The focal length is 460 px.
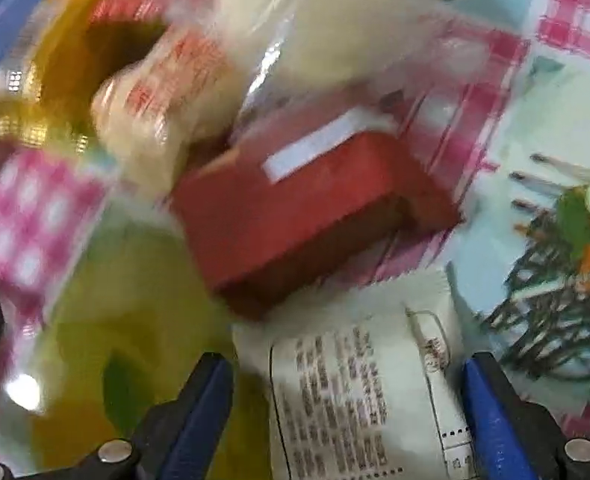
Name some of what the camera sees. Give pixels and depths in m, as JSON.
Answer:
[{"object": "cream packet", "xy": [163, 102], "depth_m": 0.140}, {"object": "white printed packet", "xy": [379, 439], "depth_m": 0.100}, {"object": "red box-shaped snack", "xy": [305, 214], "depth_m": 0.121}]

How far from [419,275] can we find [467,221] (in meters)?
0.025

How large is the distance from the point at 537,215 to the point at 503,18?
0.087 meters

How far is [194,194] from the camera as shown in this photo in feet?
0.435

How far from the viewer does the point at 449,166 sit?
0.466ft

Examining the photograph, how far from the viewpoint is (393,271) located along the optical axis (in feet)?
0.441

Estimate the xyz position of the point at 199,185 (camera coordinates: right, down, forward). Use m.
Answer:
(-0.029, -0.016, 0.134)

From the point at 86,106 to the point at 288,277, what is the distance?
4.78 inches

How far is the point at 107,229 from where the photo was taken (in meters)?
0.166

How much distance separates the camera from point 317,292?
0.135 m

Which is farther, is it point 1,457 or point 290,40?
point 1,457

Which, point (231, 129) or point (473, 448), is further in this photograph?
point (231, 129)

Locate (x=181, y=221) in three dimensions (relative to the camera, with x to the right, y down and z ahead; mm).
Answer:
(-33, -5, 131)

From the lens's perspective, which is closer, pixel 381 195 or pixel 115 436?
pixel 381 195

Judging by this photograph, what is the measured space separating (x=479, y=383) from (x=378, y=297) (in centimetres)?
3.8

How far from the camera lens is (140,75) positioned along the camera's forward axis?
5.73 inches

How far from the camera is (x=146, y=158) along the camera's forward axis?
144mm

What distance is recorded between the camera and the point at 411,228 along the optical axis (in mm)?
135
